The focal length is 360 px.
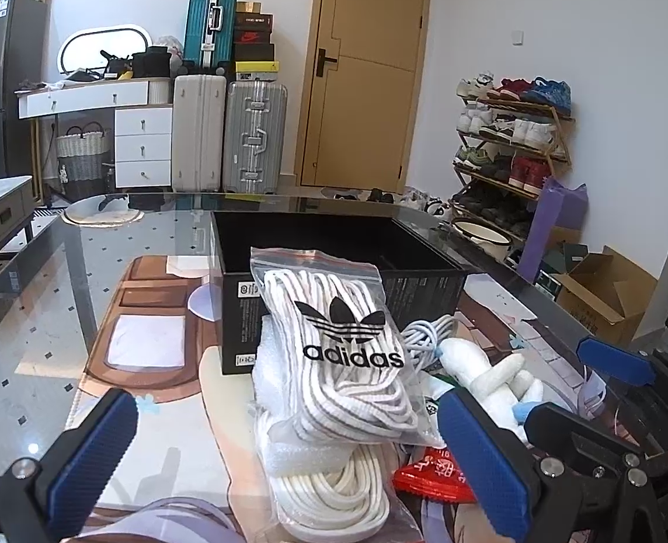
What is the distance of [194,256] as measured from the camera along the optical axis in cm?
36.8

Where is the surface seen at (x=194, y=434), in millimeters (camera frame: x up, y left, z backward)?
(-90, 75, -172)

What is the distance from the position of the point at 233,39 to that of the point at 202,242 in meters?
1.951

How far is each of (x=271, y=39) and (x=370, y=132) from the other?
102.6 cm

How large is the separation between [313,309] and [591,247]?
1739mm

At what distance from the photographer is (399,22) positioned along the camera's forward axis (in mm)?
2266

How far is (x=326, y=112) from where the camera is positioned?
8.109ft

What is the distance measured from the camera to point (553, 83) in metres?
1.293

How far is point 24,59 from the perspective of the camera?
131.3 cm

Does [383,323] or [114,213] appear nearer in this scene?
[383,323]

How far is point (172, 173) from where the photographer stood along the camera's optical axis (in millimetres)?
1889

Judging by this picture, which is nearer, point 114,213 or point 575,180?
point 114,213

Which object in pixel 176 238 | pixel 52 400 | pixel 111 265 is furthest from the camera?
pixel 176 238

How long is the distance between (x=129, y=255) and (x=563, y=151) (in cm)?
179.9

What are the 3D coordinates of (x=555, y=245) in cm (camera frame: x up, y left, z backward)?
(12.5, -100.3, -139.7)

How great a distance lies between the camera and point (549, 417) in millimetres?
114

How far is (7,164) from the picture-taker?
1414 millimetres

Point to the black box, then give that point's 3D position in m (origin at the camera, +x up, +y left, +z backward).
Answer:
(418, 292), at (-0.014, -0.060, -0.246)
